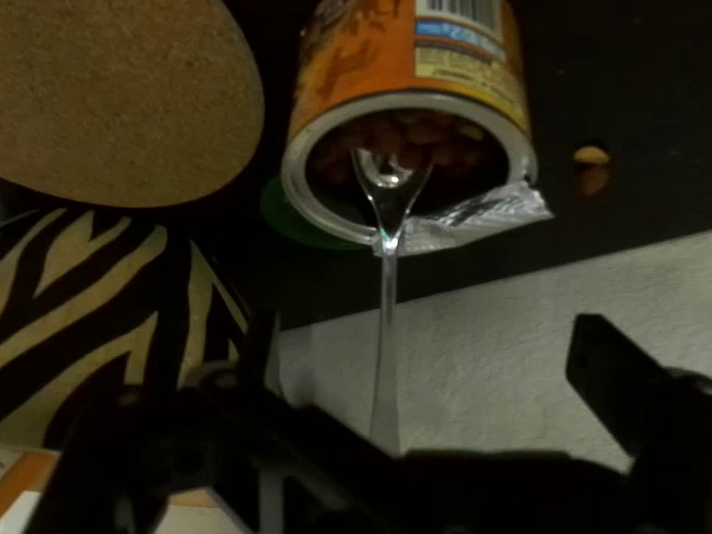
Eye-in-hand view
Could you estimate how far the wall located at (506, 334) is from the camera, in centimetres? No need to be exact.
About 36 centimetres.

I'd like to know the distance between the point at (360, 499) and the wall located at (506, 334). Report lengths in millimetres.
About 305 millimetres.

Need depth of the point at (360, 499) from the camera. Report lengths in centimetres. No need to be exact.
About 8 centimetres.

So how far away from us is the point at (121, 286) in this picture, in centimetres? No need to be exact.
About 27 centimetres.

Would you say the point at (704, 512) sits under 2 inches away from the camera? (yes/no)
No.

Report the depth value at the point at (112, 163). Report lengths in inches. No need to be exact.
About 11 inches.

